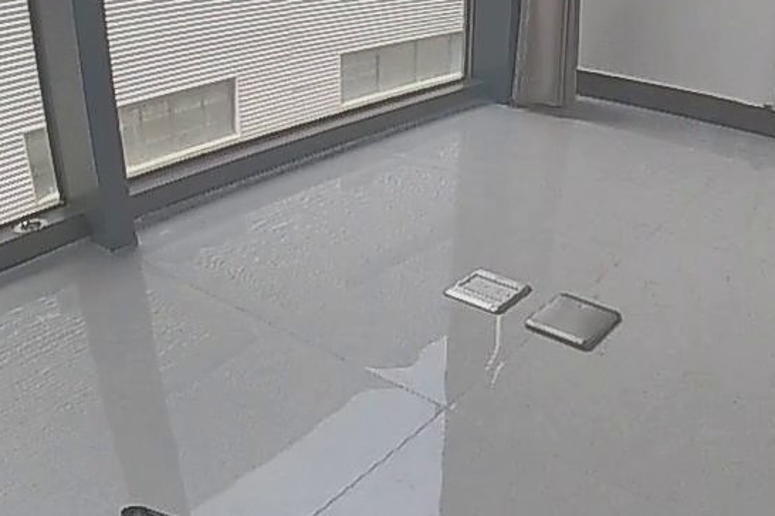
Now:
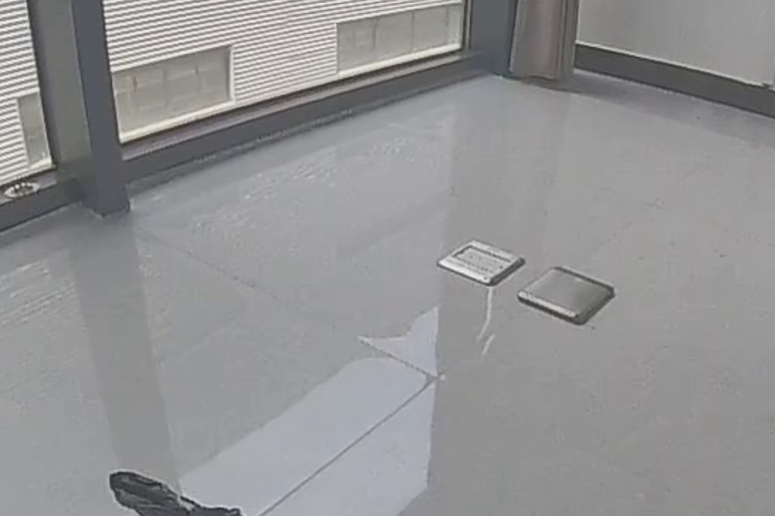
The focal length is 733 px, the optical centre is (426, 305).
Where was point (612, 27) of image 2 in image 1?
[613, 53]
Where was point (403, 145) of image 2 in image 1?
[408, 174]
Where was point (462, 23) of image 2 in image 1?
[463, 52]
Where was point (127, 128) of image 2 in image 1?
[133, 162]
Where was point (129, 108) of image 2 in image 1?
[136, 142]
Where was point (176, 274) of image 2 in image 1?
[184, 306]
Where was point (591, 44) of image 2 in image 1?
[593, 70]
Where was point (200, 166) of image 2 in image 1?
[207, 200]
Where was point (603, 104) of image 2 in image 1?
[606, 128]
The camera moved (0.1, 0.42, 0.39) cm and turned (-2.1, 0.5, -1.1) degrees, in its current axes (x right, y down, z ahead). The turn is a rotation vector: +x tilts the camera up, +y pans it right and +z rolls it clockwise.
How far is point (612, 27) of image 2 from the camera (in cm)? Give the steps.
Same point in image 1: (613, 53)
Lens distortion: too large to triangulate
Depth by eye ≈ 240.2 cm
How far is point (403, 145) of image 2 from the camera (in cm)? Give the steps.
Same point in image 1: (408, 174)
Lens distortion: small
With the camera's turn undone = (408, 174) rotated by (2.1, -0.5, 1.1) degrees = (404, 146)
Disparity in x = 404 − 403 = 1 px, too small to triangulate
Depth by eye ≈ 175.9 cm
